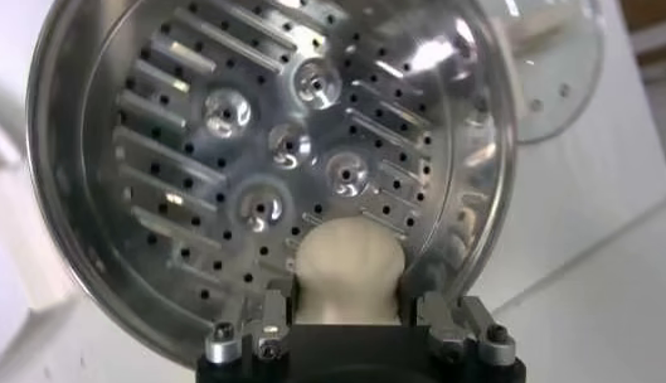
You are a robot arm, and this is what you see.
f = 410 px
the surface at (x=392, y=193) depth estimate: 33.5 cm
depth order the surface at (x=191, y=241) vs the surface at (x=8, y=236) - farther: the surface at (x=191, y=241)
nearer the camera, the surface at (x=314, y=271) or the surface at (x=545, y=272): the surface at (x=314, y=271)
